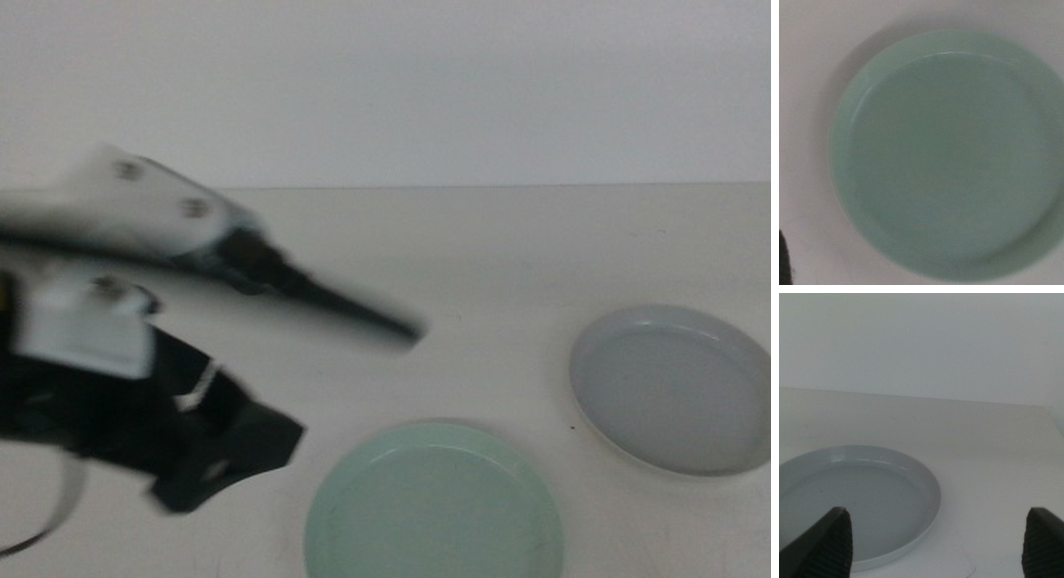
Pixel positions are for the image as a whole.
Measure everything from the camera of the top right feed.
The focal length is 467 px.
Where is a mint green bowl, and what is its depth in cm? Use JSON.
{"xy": [962, 153], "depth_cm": 35.8}
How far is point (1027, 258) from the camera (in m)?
0.332
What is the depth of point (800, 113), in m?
0.350
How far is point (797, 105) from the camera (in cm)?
35.2
